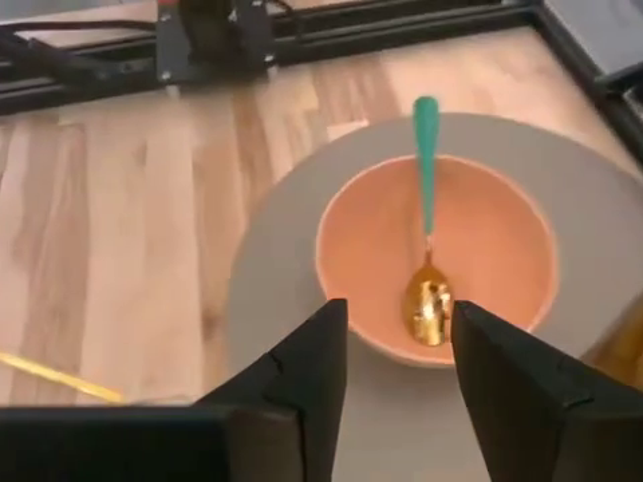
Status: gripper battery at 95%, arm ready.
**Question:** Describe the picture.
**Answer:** A robot gripper is over an orange bowl holding a gold spoon with a green handle, set on a round grey surface on a wooden table.

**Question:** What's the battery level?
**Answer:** 95%

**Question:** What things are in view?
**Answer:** There's a spoon with a green handle, an orange bowl, a round grey mat or plate, a wooden surface, black rails, a thin yellow stick-like object and dark gripper fingers.

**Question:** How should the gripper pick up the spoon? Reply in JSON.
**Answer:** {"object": "spoon", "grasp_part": "handle", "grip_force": "gentle", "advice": "Close the fingers across the thin handle and lift straight up so the bowl isn't tipped."}

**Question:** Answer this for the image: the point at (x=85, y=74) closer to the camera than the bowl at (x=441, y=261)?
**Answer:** no

